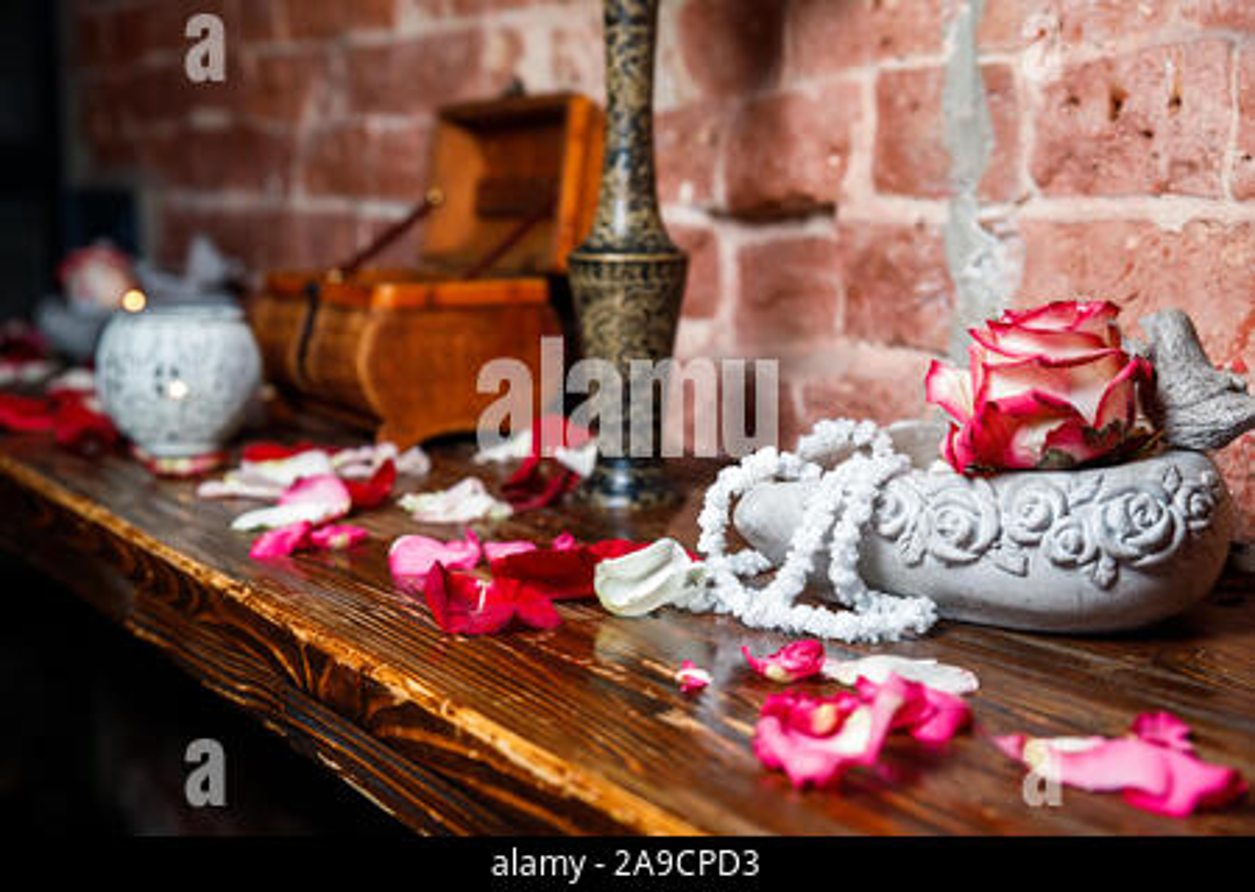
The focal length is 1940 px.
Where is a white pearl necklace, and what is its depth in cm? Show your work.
Position in the image: (810, 536)
Opposite edges: (785, 631), (843, 419)
Size in pixels = √((843 − 785)² + (631 − 419)²) = 220 px
Physical size ≈ 8.5 cm
Distance from the camera = focal length × physical size / size in pixels = 1940 × 8.5 / 220 = 75.0 cm
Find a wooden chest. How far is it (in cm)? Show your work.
Position in the image: (453, 280)
Opposite edges: (324, 411), (601, 112)
Size in pixels = √((601 − 324)² + (411 − 112)²) = 408 px
Physical size ≈ 23.1 cm
Distance from the camera = focal length × physical size / size in pixels = 1940 × 23.1 / 408 = 109.8 cm
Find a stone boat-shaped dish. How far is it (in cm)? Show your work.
Position in the image: (1030, 536)
Opposite edges: (734, 519), (1225, 547)
Size in pixels = √((1225 − 734)² + (547 − 519)²) = 492 px
Physical size ≈ 18.2 cm
Distance from the camera = focal length × physical size / size in pixels = 1940 × 18.2 / 492 = 71.8 cm
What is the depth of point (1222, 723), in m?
0.669
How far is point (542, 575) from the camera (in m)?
0.786
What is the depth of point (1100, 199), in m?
0.864
